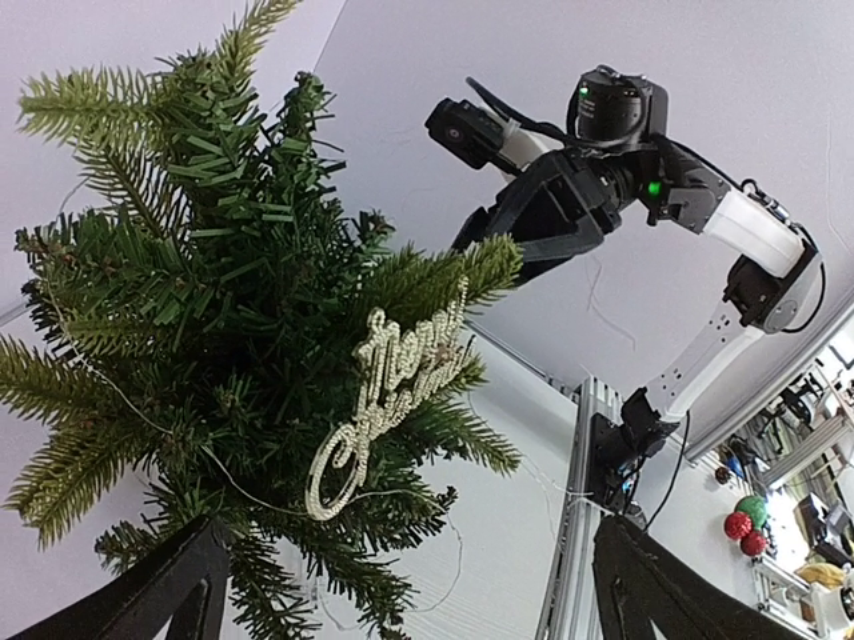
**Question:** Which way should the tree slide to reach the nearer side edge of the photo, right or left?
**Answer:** Left

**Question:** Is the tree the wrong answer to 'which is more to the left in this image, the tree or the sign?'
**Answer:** No

